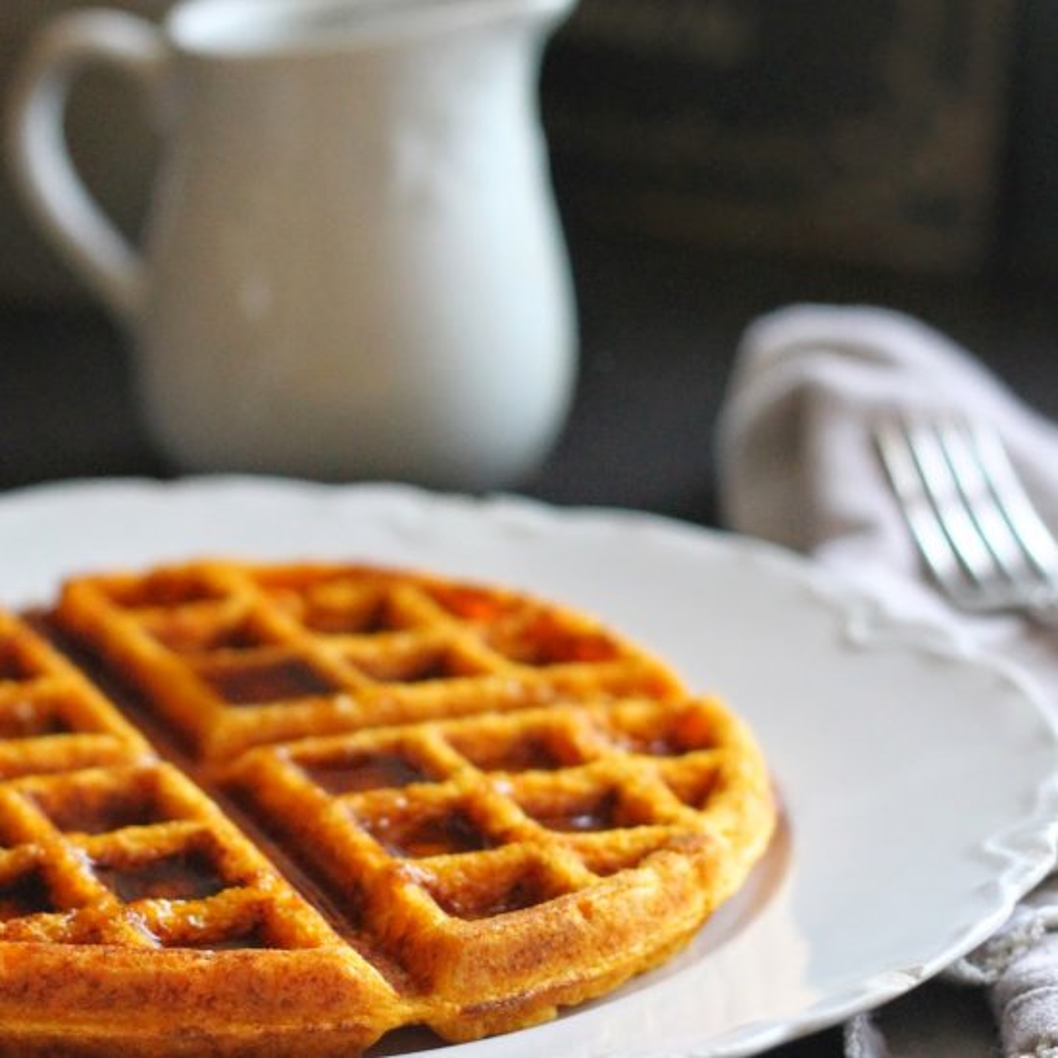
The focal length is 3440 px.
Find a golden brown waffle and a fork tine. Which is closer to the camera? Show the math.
Golden brown waffle: at (341, 649), depth ≈ 58.3 cm
Fork tine: at (916, 503), depth ≈ 67.0 cm
Comparison: 58.3 < 67.0
Closer: golden brown waffle
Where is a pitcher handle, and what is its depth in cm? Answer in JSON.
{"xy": [50, 145], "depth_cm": 71.3}
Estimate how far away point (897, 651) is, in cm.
59.5
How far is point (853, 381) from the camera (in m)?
0.699
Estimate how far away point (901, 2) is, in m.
0.812
